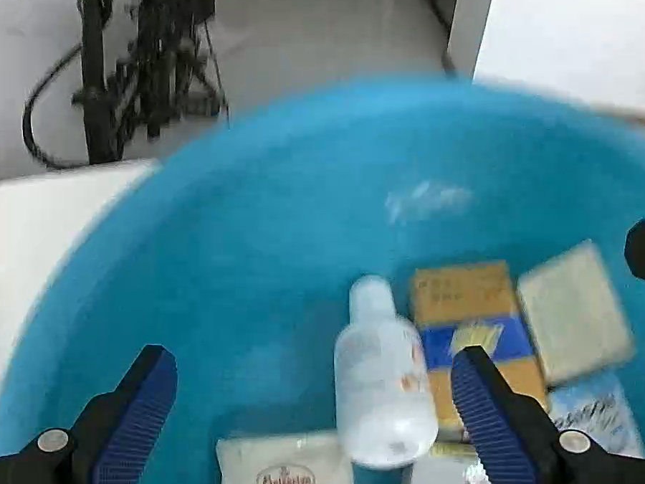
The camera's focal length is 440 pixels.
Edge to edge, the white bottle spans 1.6 inches.
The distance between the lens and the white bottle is 6.6 inches.
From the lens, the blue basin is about 7.2 inches away.
